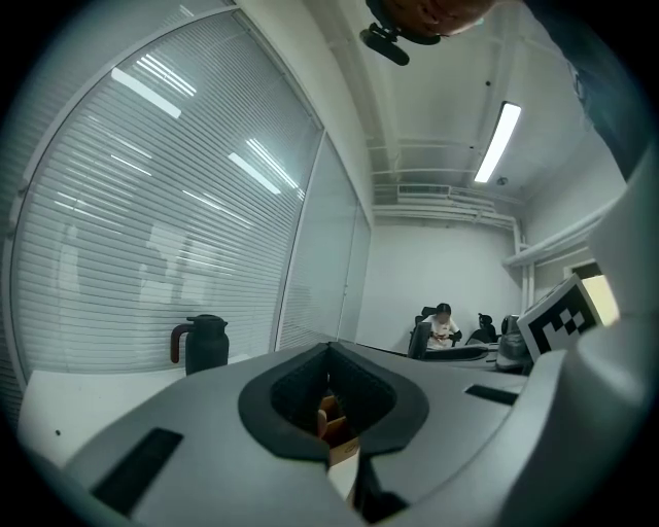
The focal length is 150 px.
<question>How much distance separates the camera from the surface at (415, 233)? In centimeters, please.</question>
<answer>Roughly 268.7cm.</answer>
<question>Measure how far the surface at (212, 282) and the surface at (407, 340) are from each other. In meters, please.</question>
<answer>Close to 2.764m.</answer>
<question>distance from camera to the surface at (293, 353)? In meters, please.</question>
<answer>Depth: 0.088m.</answer>
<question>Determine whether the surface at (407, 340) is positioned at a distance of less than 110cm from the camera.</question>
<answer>No</answer>
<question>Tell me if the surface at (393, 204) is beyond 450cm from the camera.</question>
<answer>No</answer>
